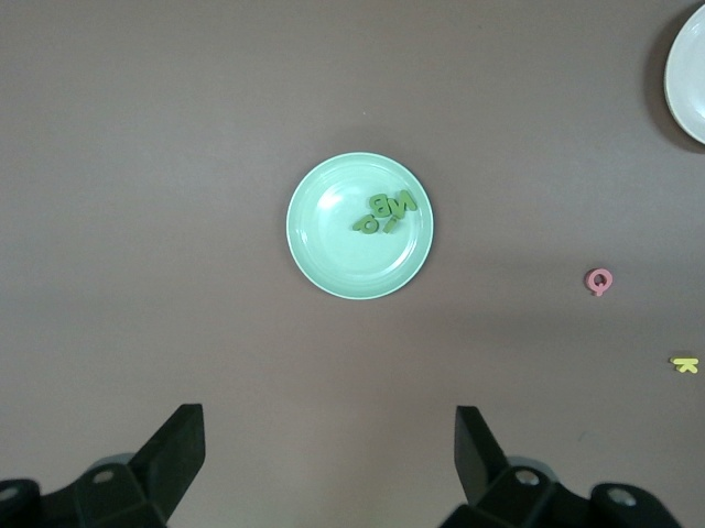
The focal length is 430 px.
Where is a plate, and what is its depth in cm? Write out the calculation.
Pixel: (346, 252)
Edges: (286, 225), (432, 225)
Span in pixels = 432 - 286 = 146 px
Physical span ≈ 19.8 cm
Distance from the camera = focal length * physical span / span in pixels = 430 * 19.8 / 146 = 58.3 cm
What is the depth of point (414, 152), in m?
0.59
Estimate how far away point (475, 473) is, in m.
0.12
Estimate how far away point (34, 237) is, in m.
0.63
